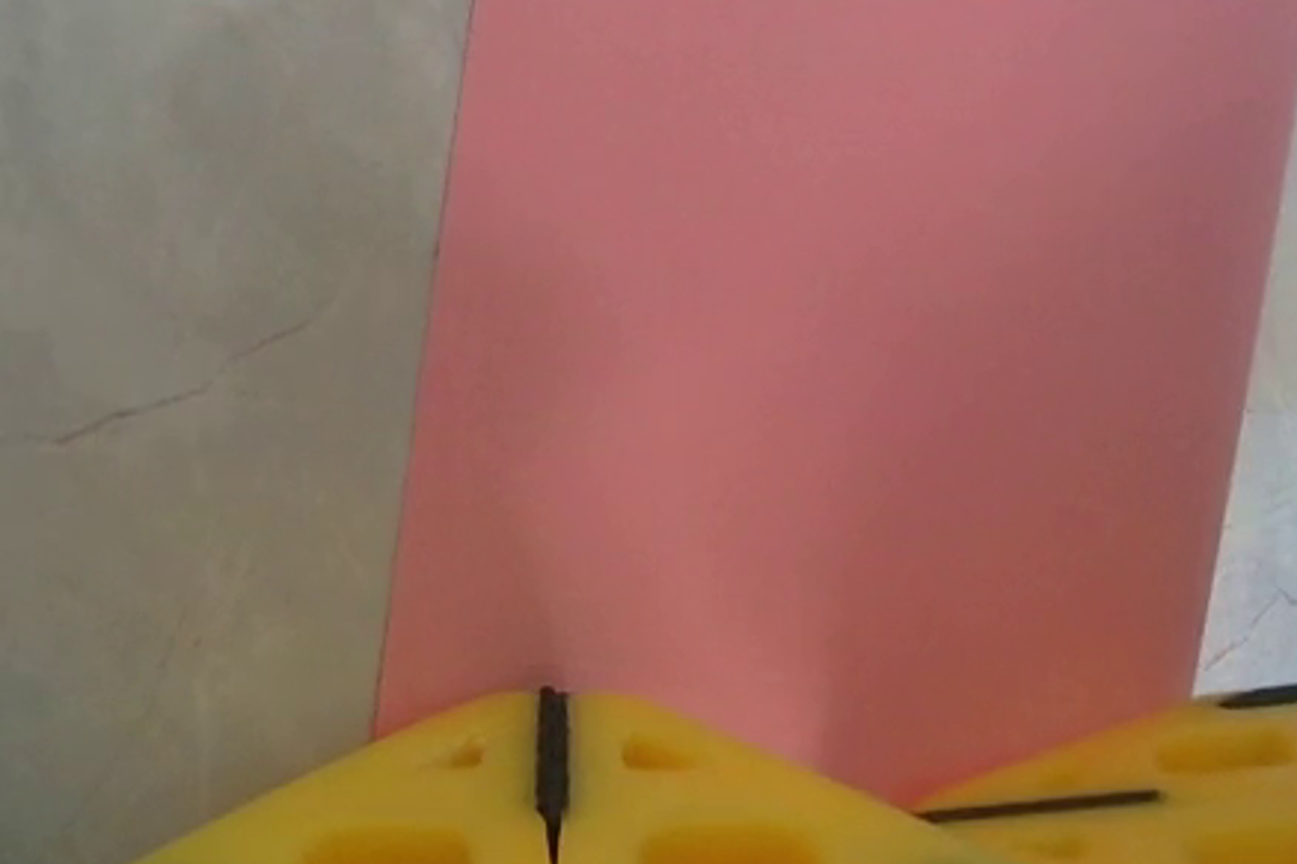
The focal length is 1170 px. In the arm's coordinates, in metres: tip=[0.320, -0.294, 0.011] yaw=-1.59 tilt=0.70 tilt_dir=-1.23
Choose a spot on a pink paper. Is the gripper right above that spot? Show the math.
Pink paper: pixel (865, 188)
Where the gripper would land: (536, 749)
Error right in the image ≈ 0.037 m
Error up in the image ≈ 0.043 m
Image right, in the arm's axes = (cos(yaw), sin(yaw)) = (cos(-1.59), sin(-1.59)) = (-0.019, -1.000)
Image up, in the arm's axes = (-sin(yaw), cos(yaw)) = (1.000, -0.019)
Move = error right * image right + error up * image up = 0.037 * (-0.019, -1.000) + 0.043 * (1.000, -0.019) = (0.042, -0.038) m
New position = tip + move = (0.320, -0.294) + (0.042, -0.038) = (0.362, -0.332) m
Distance to move = sqrt(0.042^2 + (-0.038)^2) = 0.057 m
Lined up (within 0.02 m)? 0.057 >= 0.02, so no
